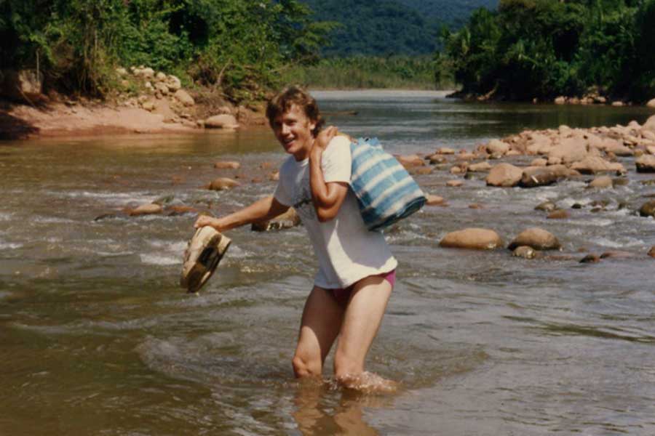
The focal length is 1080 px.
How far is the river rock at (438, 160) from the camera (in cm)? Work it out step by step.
Edges: (429, 161), (446, 158)
Physical span ≈ 31.3 cm
Span in the image = sqrt((446 - 429)^2 + (161 - 158)^2) = 17 px
Distance = focal length * physical span / span in the image = 1080 * 31.3 / 17 = 1988.5 cm
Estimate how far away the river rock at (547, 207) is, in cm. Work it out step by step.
Edges: (534, 208), (557, 206)
Physical span ≈ 26.2 cm
Span in the image = sqrt((557 - 534)^2 + (208 - 206)^2) = 23 px
Distance = focal length * physical span / span in the image = 1080 * 26.2 / 23 = 1230.3 cm
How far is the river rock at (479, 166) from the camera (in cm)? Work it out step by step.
Edges: (467, 168), (491, 165)
Physical span ≈ 39.1 cm
Span in the image = sqrt((491 - 467)^2 + (168 - 165)^2) = 24 px
Distance = focal length * physical span / span in the image = 1080 * 39.1 / 24 = 1759.5 cm
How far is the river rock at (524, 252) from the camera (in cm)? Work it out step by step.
Edges: (512, 250), (536, 254)
Physical span ≈ 20.6 cm
Span in the image = sqrt((536 - 512)^2 + (254 - 250)^2) = 24 px
Distance = focal length * physical span / span in the image = 1080 * 20.6 / 24 = 927.0 cm
